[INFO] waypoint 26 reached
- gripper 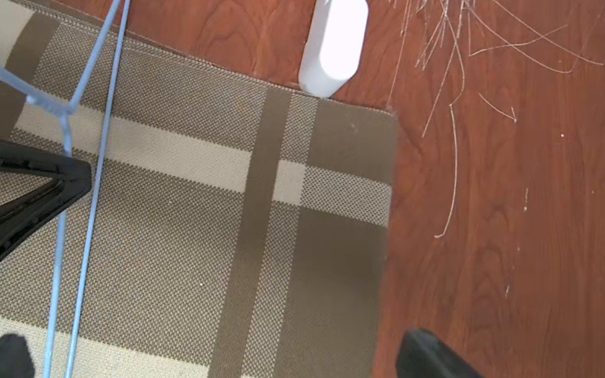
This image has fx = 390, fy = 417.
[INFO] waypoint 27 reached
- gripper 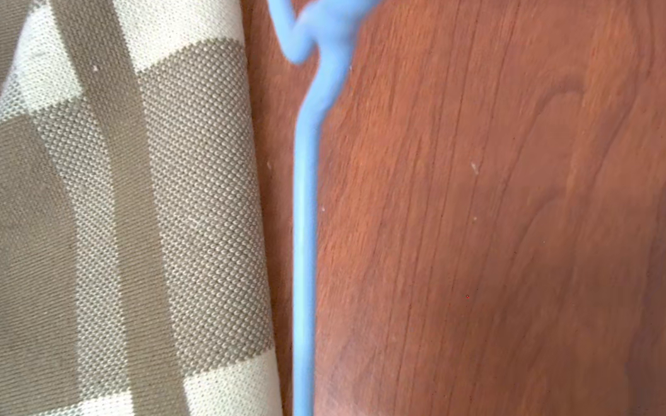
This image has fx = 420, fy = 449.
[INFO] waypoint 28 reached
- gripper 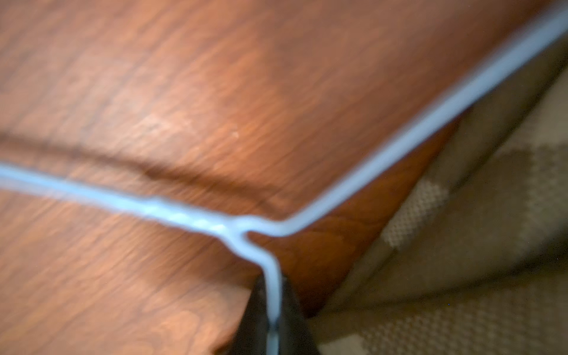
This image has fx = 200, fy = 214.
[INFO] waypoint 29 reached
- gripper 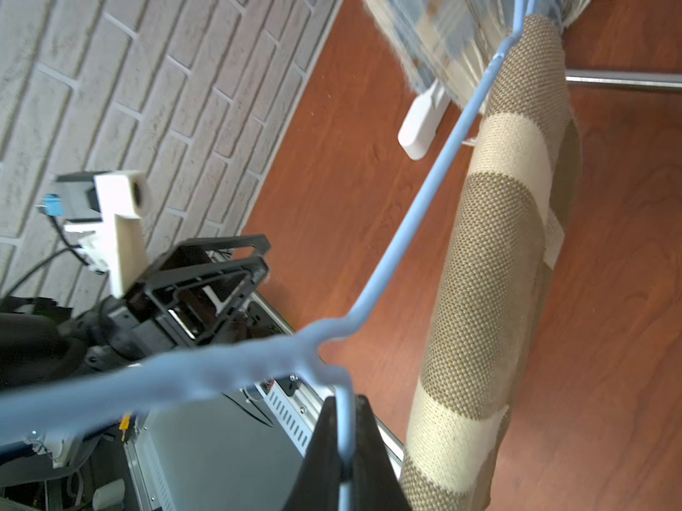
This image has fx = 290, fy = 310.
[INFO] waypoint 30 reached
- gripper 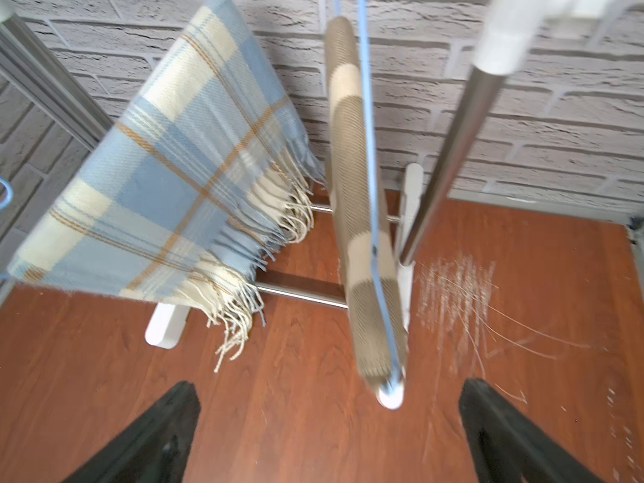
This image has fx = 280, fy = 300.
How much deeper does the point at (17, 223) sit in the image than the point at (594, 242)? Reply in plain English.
13.1 cm more distance.

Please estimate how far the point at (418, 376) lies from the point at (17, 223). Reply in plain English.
I'd say 84.0 cm.

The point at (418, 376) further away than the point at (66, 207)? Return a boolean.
true

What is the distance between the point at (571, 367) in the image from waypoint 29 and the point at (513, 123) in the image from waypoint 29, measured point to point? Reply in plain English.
Estimated: 28.0 cm.

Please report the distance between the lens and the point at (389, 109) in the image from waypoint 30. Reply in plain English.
Around 44.3 cm.

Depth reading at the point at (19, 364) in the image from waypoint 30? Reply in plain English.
Around 50.1 cm.

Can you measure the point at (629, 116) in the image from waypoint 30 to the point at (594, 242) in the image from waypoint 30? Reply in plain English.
It comes to 20.8 cm.

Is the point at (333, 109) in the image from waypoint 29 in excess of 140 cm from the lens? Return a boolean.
false

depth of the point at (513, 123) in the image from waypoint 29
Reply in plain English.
14.7 cm, roughly.

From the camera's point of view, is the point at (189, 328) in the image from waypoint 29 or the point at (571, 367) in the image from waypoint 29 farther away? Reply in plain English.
The point at (571, 367) in the image from waypoint 29 is the farther one.

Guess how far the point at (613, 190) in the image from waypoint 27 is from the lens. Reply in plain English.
Somewhere near 15.4 cm.

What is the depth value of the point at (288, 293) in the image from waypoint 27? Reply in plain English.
Somewhere near 17.2 cm.

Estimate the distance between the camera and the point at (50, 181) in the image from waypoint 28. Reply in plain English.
The camera is 5.5 cm from the point at (50, 181) in the image from waypoint 28.

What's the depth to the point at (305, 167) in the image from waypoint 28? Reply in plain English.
That's 7.3 cm.

